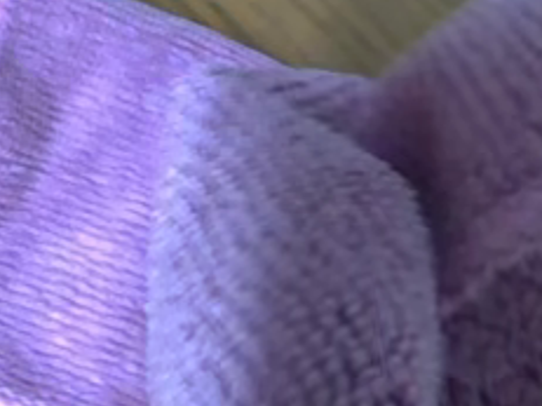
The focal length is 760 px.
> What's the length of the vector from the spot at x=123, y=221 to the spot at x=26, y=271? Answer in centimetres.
1.9 cm
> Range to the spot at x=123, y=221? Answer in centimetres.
13.7 cm
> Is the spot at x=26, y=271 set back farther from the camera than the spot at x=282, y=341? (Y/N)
Y
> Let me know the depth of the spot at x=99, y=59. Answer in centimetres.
14.4 cm
